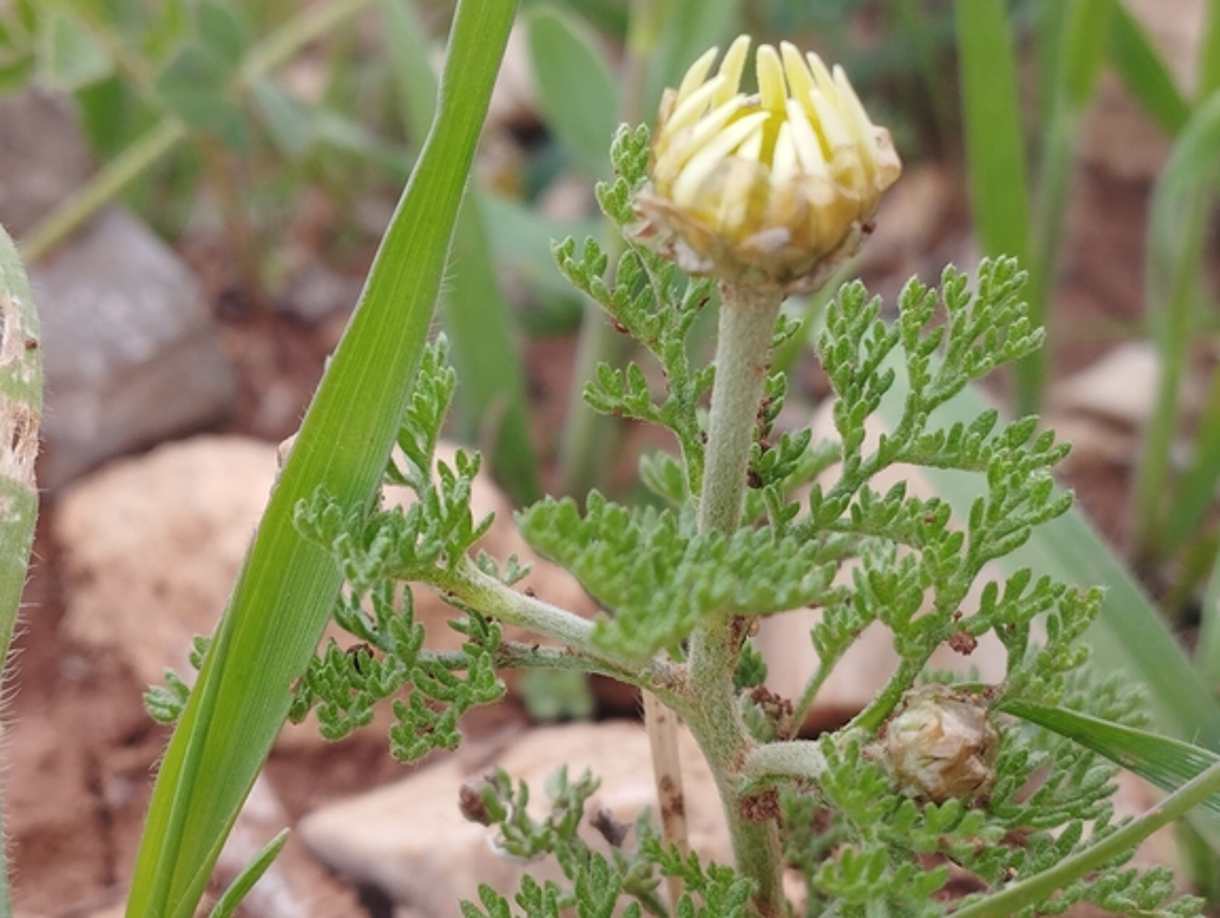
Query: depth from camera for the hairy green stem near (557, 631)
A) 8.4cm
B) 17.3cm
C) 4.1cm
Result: A
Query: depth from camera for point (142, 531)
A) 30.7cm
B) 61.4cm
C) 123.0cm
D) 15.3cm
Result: D
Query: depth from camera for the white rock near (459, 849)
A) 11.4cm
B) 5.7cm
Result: A
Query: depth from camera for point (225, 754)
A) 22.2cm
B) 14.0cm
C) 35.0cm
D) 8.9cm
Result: D
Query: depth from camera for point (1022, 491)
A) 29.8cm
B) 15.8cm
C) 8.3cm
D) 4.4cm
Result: C
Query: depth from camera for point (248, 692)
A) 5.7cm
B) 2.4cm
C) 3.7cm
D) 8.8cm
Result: D
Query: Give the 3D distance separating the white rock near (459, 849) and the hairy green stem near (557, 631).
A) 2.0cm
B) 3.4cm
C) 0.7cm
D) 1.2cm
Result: B
